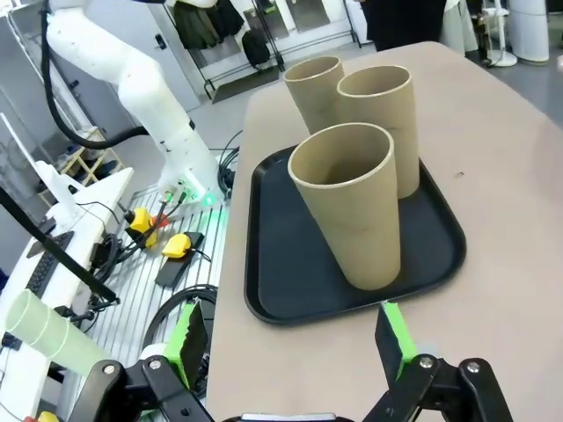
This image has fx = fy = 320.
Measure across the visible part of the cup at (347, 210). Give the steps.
True size ≈ 7.3 cm
Endpoints: (319, 226), (396, 184)
Apparent size = sqrt((396 - 319)^2 + (226 - 184)^2) = 88 px
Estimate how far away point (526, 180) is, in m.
0.308
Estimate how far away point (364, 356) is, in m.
0.274
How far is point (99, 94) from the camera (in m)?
3.675
